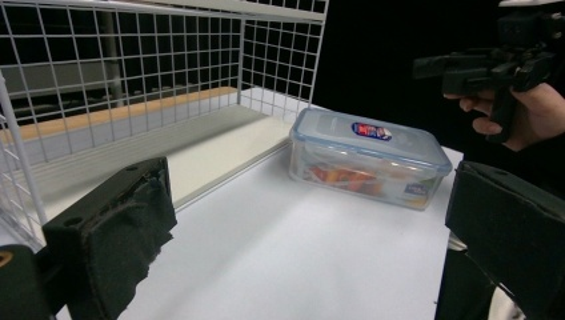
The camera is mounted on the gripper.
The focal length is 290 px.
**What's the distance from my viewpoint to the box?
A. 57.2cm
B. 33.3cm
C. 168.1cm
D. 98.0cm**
B

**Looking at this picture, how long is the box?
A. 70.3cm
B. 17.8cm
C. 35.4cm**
B

